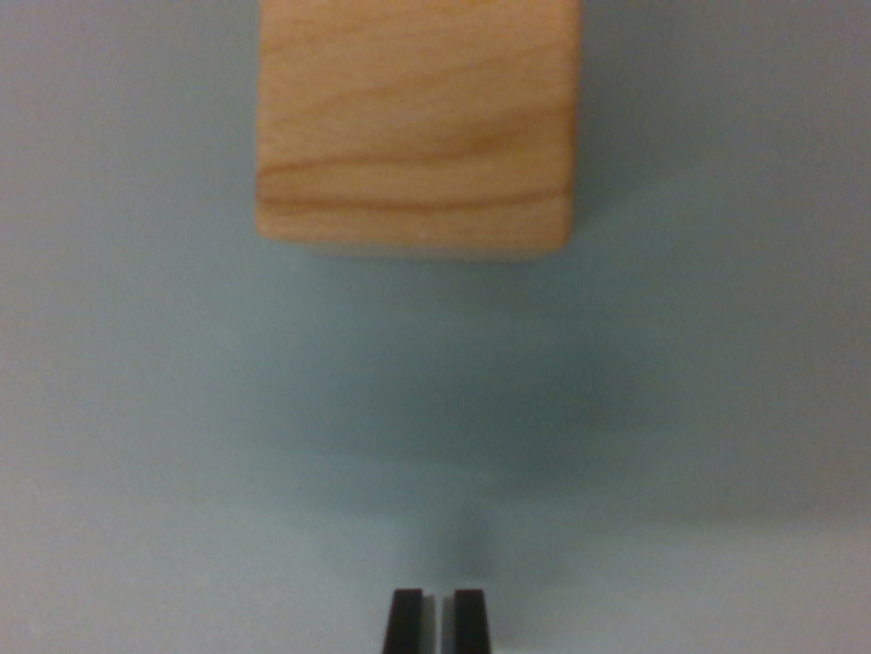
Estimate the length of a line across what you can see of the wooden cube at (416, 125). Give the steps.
True span ≈ 4.4 cm
Edges: (256, 120), (575, 130)
Apparent span = sqrt((575 - 256)^2 + (130 - 120)^2) = 319 px
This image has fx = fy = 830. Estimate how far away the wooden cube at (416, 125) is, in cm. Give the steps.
Distance from the camera = focal length * true span / apparent span = 830 * 4.4 / 319 = 11.4 cm
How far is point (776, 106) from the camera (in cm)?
15.8
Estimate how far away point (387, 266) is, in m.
0.159
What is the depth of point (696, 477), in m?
0.162
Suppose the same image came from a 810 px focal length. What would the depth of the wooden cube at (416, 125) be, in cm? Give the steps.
Distance from the camera = focal length * true span / apparent span = 810 * 4.4 / 319 = 11.2 cm
